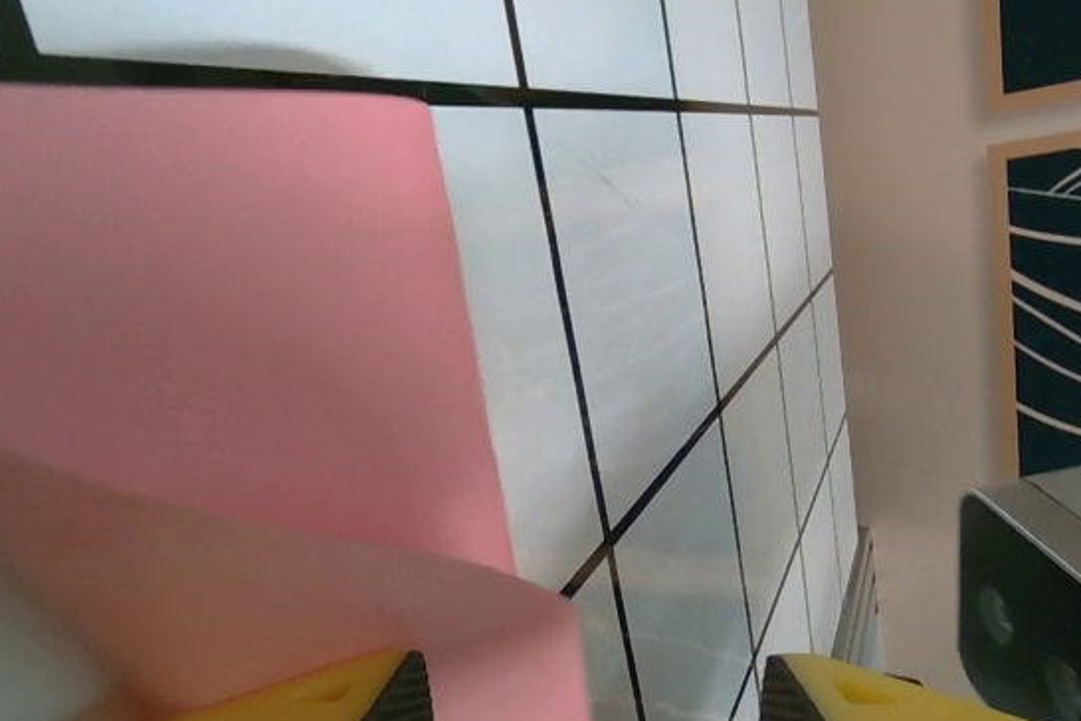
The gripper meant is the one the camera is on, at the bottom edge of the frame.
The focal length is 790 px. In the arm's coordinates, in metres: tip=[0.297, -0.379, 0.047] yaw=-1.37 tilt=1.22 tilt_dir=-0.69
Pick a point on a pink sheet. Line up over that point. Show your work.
Pink sheet: at (216, 363)
Where the gripper would land: (361, 666)
Gap right in the picture ≈ -0.028 m
Gap up in the picture ≈ 0.037 m
Picture right, in the arm's axes = (cos(yaw), sin(yaw)) = (cos(-1.37), sin(-1.37)) = (0.199, -0.980)
Picture up, in the arm's axes = (-sin(yaw), cos(yaw)) = (0.980, 0.199)
Move = gap right × picture right + gap up × picture up = -0.028 × (0.199, -0.980) + 0.037 × (0.980, 0.199) = (0.031, 0.035) m
New position = tip + move = (0.297, -0.379) + (0.031, 0.035) = (0.328, -0.344) m
Length of the move = √(0.031² + 0.035²) = 0.047 m
Lined up before moving (within 0.02 m)? 0.047 ≥ 0.02, so no
